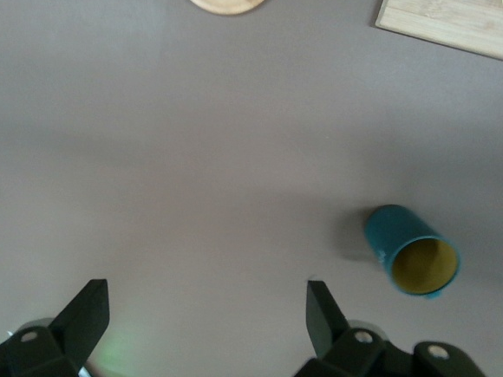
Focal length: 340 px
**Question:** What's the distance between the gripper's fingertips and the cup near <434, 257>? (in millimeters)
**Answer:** 380 millimeters.

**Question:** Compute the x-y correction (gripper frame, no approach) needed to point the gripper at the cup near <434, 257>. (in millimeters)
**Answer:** Right 273 millimeters, then down 69 millimeters.

